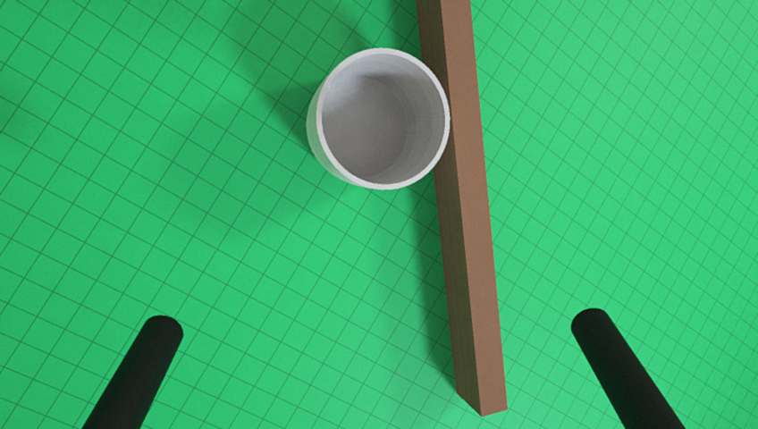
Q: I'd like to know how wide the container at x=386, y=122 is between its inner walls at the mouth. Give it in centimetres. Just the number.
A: 4.1
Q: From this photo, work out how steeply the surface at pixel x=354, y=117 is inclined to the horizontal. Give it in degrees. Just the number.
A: 0
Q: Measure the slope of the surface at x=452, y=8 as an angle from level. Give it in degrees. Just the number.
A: 0
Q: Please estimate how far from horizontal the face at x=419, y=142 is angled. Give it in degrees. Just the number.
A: 86
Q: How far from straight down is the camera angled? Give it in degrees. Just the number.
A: 17
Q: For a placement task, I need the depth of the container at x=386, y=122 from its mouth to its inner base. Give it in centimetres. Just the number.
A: 3.2
